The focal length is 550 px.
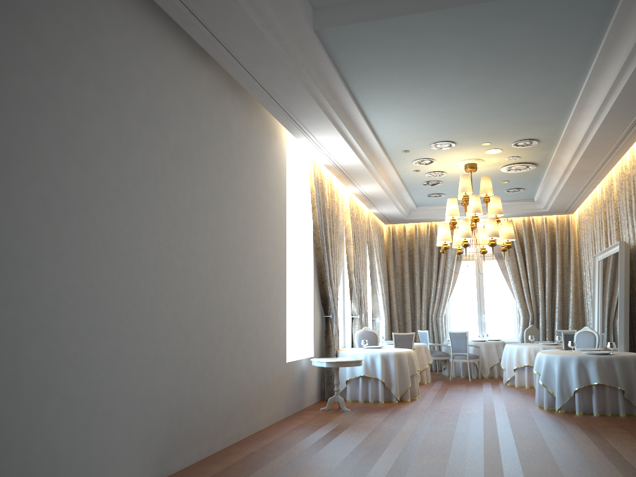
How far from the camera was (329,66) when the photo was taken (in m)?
6.37

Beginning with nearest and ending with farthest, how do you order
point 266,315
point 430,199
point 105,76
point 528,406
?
1. point 105,76
2. point 266,315
3. point 528,406
4. point 430,199

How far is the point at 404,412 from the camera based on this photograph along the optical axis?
818 cm

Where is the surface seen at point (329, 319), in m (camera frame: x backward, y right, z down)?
(-9.85, 0.21, 1.45)

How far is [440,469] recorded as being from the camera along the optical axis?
5.08m

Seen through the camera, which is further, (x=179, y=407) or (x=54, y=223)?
(x=179, y=407)

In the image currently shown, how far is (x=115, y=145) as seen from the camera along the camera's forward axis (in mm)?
4414

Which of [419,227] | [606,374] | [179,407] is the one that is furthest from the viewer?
[419,227]

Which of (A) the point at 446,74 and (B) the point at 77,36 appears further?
(A) the point at 446,74

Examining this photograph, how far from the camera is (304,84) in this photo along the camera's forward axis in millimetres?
6403

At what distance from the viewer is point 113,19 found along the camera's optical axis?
447cm

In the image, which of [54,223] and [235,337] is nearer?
[54,223]

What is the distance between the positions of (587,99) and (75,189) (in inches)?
257

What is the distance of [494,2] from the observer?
5.19 m

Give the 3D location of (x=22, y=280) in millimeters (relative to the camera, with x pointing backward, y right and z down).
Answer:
(-3456, -1853, 263)

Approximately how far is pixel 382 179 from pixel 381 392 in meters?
4.13

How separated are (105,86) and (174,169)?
1.12m

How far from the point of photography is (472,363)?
13.0 meters

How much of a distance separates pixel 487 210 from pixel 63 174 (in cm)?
813

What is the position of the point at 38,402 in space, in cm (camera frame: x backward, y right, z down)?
(-353, -179, 105)

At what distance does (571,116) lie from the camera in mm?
8038

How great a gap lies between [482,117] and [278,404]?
5.09 meters

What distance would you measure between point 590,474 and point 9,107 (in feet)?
17.7
